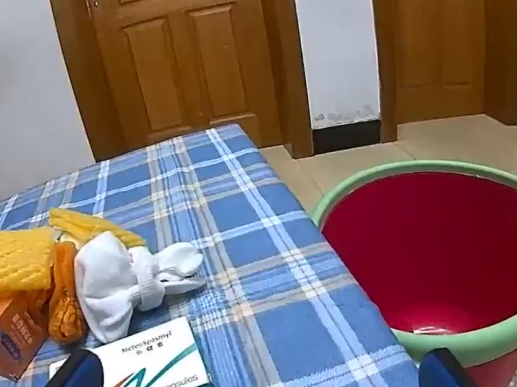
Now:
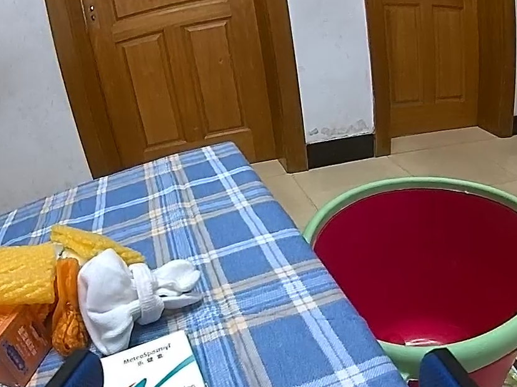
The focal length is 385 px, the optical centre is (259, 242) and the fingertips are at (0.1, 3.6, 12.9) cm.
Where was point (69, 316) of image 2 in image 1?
[65, 303]
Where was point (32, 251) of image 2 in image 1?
[28, 235]
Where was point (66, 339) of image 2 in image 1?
[63, 327]
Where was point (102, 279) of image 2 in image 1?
[100, 264]
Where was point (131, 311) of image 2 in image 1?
[130, 297]
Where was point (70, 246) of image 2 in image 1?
[68, 229]
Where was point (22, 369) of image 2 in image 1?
[17, 359]
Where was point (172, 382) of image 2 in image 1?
[173, 372]
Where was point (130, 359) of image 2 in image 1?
[129, 348]
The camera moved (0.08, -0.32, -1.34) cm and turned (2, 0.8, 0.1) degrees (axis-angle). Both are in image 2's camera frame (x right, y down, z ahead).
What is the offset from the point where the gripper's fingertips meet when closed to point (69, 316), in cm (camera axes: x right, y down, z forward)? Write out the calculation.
Same point in image 1: (65, 303)
Lens distortion: too large to triangulate
Estimated depth ≈ 23.1 cm
Right of the camera ≈ -12.7 cm
Down from the camera ≈ 4.9 cm
Offset = (right, down, depth) - fingertips = (-12.7, 4.9, 23.1) - (0.1, 3.6, 12.9) = (-12.8, 1.3, 10.2) cm
Between the fingers? no
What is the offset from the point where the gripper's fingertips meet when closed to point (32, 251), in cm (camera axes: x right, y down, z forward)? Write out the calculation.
Same point in image 1: (28, 235)
Lens distortion: significant, but it mostly cancels in the depth
Corrected for the turn = (28, 235) rotated by (-2, -0.8, -0.1) degrees = (21, 249)
Shift in x = 21 - 32 = -11 px
Pixels from centre = 21 - 259 = -238 px
Depth = (focal length · move right - pixels from centre · move ahead) / shift = (385 · 0.08 - (-238) · (-1.34)) / (-11) = (30.8 - 318.92) / (-11) = -288.12 / (-11) = 26.2 cm
Right of the camera ≈ -17.7 cm
Down from the camera ≈ 0.6 cm
Offset = (right, down, depth) - fingertips = (-17.7, 0.6, 26.2) - (0.1, 3.6, 12.9) = (-17.8, -3.0, 13.3) cm
Between the fingers? no
